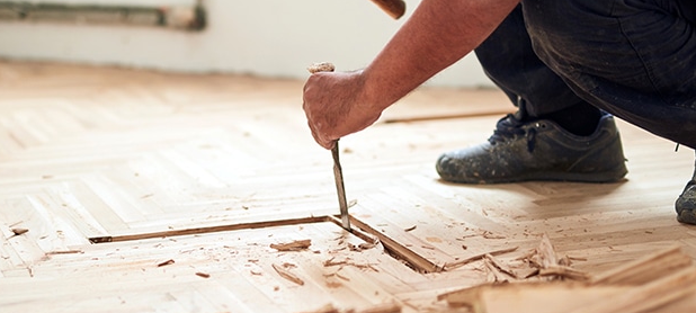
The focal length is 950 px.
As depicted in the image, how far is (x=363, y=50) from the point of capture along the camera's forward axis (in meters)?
3.32

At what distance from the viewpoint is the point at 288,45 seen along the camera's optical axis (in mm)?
3423

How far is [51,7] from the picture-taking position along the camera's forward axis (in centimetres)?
359

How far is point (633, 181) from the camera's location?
2.06m

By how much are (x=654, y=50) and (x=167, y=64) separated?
2315mm

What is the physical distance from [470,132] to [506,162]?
1.85 feet

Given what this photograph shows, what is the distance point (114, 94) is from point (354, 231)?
1594mm

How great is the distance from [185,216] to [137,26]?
1900 millimetres

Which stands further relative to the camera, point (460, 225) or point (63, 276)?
point (460, 225)

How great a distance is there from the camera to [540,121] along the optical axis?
2.01 metres

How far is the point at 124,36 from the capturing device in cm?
360

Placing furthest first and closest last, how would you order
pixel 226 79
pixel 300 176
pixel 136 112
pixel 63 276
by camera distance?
pixel 226 79 → pixel 136 112 → pixel 300 176 → pixel 63 276

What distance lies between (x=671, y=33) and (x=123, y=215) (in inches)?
41.3

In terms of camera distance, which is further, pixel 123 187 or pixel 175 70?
pixel 175 70

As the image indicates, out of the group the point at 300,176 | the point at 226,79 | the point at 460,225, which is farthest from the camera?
the point at 226,79

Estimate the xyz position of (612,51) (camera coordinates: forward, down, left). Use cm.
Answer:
(160, -18, -44)

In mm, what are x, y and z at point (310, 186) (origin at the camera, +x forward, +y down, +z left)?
(2044, 64, 82)

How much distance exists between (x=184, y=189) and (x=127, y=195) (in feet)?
0.40

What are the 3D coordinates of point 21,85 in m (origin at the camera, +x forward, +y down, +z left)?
(3.22, -0.25, 1.13)

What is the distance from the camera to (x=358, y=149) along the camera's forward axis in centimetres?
236

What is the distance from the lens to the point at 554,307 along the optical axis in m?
1.20

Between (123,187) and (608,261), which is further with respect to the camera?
(123,187)

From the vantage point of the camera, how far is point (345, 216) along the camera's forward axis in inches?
70.0
